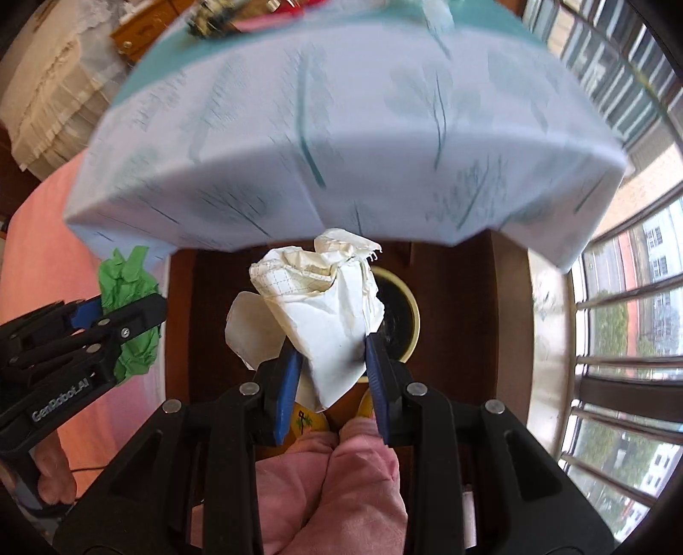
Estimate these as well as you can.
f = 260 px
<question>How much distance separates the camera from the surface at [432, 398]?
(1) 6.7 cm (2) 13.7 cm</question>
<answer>1</answer>
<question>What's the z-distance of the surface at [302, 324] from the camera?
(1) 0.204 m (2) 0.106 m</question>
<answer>2</answer>
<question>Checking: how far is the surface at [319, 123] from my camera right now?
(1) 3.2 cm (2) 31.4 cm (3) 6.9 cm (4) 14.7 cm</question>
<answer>4</answer>
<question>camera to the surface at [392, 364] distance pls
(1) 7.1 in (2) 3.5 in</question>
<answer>2</answer>
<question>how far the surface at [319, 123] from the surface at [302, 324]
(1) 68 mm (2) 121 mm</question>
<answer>2</answer>
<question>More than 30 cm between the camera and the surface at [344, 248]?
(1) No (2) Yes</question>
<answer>1</answer>
